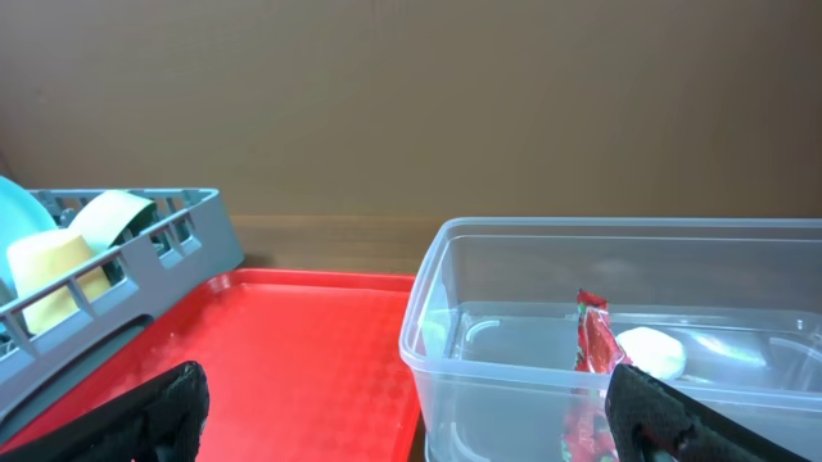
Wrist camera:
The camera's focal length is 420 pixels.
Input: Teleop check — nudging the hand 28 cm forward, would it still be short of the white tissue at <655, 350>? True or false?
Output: False
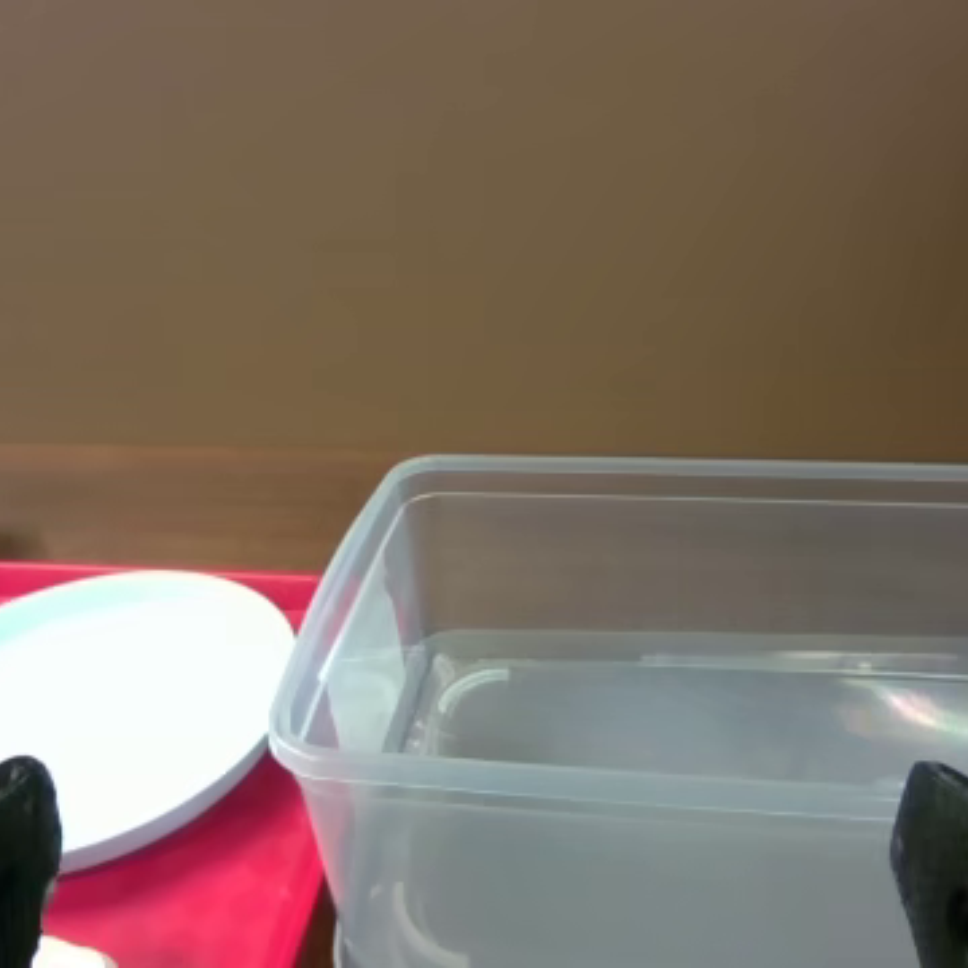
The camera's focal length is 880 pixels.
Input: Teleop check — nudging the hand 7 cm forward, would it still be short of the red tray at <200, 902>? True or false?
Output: True
